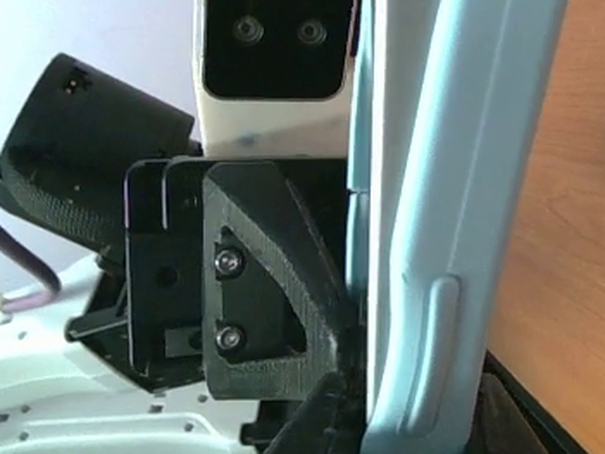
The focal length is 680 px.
<question>How far should the fingers shift up or down, in the wrist frame, to be in line with the case at pixel (497, 106)?</question>
<answer>I'd say 4.9 cm up.</answer>
<question>How far do I need to slide sideways to line up with the case at pixel (497, 106)?</question>
<answer>0.8 cm to the right, approximately.</answer>
